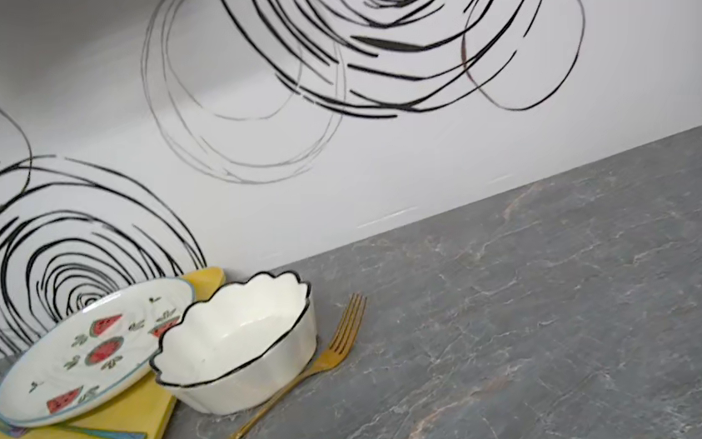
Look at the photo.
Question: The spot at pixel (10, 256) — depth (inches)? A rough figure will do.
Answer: 27 inches

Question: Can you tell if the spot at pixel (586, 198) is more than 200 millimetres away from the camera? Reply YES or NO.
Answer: YES

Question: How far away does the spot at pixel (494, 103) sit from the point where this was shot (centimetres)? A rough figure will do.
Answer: 59 centimetres

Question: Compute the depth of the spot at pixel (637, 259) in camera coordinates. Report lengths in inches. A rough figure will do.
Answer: 16 inches

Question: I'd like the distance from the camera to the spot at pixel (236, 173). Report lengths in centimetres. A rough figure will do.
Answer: 64 centimetres

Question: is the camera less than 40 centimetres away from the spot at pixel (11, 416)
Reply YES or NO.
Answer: NO

